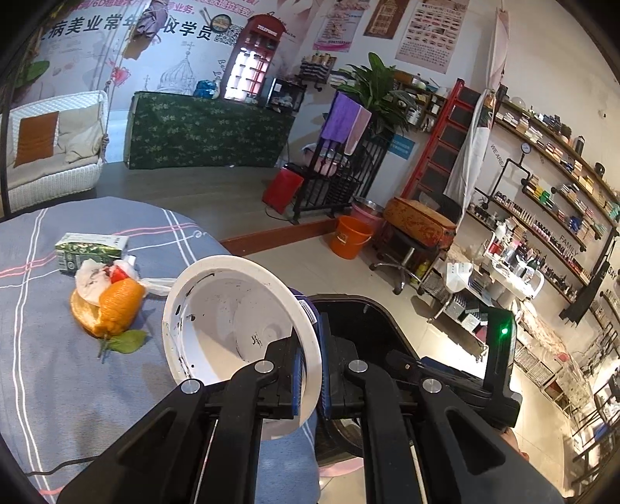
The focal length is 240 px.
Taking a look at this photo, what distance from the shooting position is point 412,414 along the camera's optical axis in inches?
2.56

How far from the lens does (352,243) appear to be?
1.775 metres

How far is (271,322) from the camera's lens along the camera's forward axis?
125 millimetres

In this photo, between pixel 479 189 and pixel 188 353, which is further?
pixel 479 189

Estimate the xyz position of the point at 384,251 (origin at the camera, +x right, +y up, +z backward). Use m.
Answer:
(0.671, 0.083, -2.106)

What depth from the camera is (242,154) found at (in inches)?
95.39

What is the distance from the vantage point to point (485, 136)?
130.6 cm

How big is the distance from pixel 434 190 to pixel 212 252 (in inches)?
76.34

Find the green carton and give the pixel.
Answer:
[90,248]

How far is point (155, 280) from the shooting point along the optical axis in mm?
251

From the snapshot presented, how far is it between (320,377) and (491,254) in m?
1.622

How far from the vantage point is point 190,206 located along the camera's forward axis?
1.443 m

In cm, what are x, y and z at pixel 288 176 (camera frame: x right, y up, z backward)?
(-17.1, 63.4, -172.0)

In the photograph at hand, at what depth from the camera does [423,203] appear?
167.0 centimetres

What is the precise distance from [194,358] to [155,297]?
6.90 inches

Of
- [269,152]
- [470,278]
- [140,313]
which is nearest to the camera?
[140,313]

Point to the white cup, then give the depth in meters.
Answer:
(232, 329), 0.138 meters

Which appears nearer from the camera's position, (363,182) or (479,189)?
(479,189)

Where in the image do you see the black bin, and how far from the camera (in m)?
(371, 321), 0.469 m

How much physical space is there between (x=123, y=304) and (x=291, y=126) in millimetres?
3039
